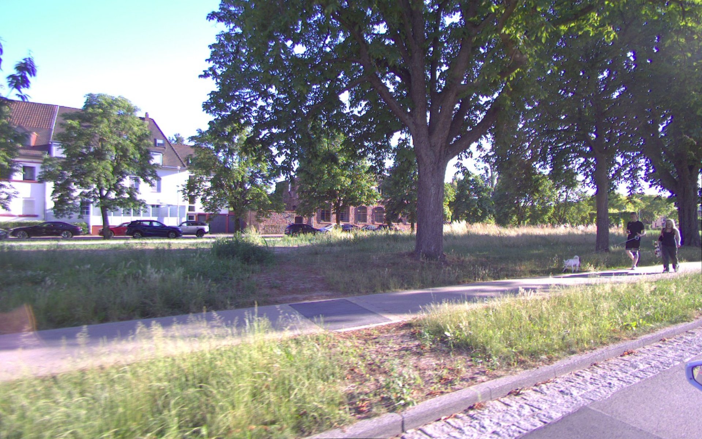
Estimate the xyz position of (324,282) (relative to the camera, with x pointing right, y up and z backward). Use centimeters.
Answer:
(-61, -120, -745)

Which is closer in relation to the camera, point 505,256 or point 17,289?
point 17,289

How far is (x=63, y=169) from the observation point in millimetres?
24897

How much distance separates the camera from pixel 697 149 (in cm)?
1912

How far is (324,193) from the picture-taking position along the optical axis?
4035cm

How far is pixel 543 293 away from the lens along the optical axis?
20.4 ft

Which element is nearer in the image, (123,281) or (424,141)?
(123,281)

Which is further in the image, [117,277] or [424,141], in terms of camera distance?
[424,141]

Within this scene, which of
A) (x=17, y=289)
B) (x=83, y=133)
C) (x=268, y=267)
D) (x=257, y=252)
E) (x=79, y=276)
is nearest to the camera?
(x=17, y=289)

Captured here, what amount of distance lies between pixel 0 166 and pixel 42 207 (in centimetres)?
1594

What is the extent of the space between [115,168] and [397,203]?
26730mm

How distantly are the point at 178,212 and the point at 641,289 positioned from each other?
43.2m

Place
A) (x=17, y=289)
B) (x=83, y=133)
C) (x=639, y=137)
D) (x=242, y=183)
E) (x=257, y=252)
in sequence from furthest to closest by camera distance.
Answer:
(x=242, y=183), (x=83, y=133), (x=639, y=137), (x=257, y=252), (x=17, y=289)

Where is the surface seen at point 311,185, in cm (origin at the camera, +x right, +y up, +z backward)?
(-409, 339, -3463)

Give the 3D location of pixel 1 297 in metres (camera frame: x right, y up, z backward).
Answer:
(-5.11, -1.05, -5.23)

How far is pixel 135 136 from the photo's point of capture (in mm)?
29180

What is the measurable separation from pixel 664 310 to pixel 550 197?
164 ft

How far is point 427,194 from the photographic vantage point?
1035 cm

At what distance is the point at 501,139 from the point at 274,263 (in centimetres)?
731

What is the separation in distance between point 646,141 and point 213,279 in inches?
973

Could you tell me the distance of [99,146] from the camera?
983 inches

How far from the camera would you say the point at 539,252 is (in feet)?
43.0

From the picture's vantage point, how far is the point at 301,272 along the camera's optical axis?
8.06m
